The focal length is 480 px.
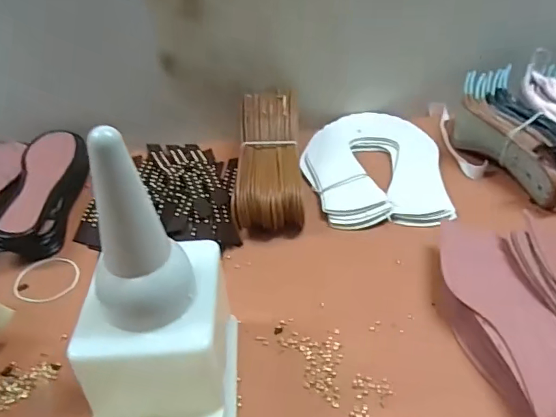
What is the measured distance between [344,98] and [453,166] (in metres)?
0.20

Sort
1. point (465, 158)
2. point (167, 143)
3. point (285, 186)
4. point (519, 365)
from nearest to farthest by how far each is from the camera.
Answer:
point (519, 365) → point (285, 186) → point (465, 158) → point (167, 143)

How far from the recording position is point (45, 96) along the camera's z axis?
1.06 meters

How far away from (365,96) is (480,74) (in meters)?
0.16

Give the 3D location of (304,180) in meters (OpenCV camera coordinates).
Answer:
(0.034, -0.037, 0.632)

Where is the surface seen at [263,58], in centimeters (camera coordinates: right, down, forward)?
(-2.1, -21.4, 68.5)

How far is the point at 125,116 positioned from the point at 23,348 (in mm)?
864

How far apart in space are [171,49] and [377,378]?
49.7cm

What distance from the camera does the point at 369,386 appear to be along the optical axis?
0.41 metres

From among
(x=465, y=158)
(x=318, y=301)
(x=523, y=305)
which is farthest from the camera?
(x=465, y=158)

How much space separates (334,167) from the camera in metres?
0.64

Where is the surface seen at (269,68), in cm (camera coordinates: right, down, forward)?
(-1.2, -20.3, 69.2)

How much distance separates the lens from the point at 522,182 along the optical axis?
59.4cm

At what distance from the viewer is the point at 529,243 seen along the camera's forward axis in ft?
1.53

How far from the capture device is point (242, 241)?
55.7cm

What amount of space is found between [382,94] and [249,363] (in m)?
0.48

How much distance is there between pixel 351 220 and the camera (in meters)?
0.57

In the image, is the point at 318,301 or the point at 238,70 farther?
the point at 238,70

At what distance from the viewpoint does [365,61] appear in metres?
0.71

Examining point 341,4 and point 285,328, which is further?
point 341,4

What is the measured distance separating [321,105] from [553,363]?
1.546ft

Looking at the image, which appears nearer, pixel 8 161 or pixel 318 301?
pixel 318 301

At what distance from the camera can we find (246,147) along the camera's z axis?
1.995ft
